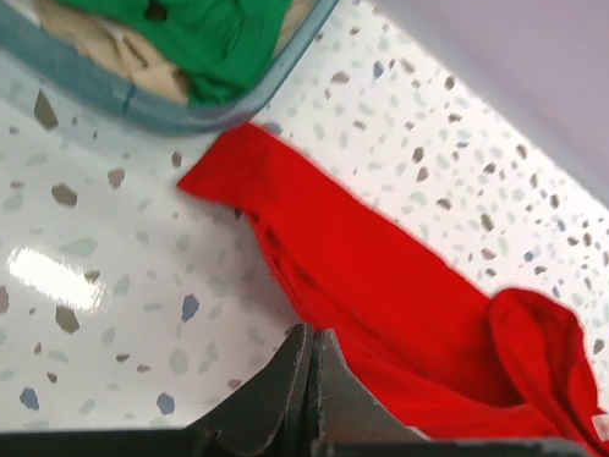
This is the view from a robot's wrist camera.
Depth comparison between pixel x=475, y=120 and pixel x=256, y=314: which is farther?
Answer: Pixel x=475, y=120.
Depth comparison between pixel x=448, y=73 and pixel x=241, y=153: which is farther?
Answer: Pixel x=448, y=73.
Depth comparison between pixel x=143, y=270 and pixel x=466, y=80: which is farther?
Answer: Pixel x=466, y=80.
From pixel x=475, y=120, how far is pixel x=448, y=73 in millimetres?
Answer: About 65 mm.
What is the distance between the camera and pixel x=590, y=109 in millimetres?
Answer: About 563 mm.
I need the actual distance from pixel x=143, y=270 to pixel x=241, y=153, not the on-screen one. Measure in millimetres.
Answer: About 129 mm.
